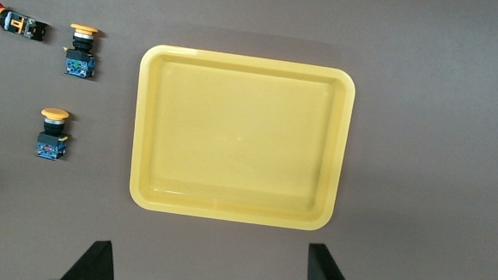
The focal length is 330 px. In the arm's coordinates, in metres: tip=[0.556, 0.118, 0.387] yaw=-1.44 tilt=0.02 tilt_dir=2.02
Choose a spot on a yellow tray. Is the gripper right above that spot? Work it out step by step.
Yellow tray: pixel (240, 135)
Going straight down, the gripper lands at: (232, 137)
Offset right in the picture ~ 0.015 m
Offset up in the picture ~ 0.003 m
Picture right, in the arm's axes = (cos(yaw), sin(yaw)) = (cos(-1.44), sin(-1.44)) = (0.130, -0.991)
Picture up, in the arm's axes = (-sin(yaw), cos(yaw)) = (0.991, 0.130)
Move = offset right * picture right + offset up * picture up = 0.015 * (0.130, -0.991) + 0.003 * (0.991, 0.130) = (0.005, -0.014) m
Target = tip + move = (0.556, 0.118) + (0.005, -0.014) = (0.561, 0.104) m
Length of the move = sqrt(0.005**2 + (-0.014)**2) = 0.015 m
Lined up (within 0.02 m)? 0.015 < 0.02, so yes
